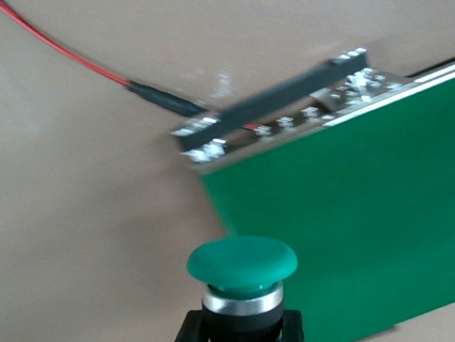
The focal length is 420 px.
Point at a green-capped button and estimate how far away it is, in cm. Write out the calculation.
Location: (241, 266)
Opposite edges: (187, 267), (296, 267)
Apparent size = 296 − 187 = 109 px
Actual size ≈ 3.8 cm
Depth = focal length × actual size ÷ apparent size = 420 × 3.8 ÷ 109 = 14.6 cm
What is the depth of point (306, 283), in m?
0.263
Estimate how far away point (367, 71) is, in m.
0.252
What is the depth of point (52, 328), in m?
0.336
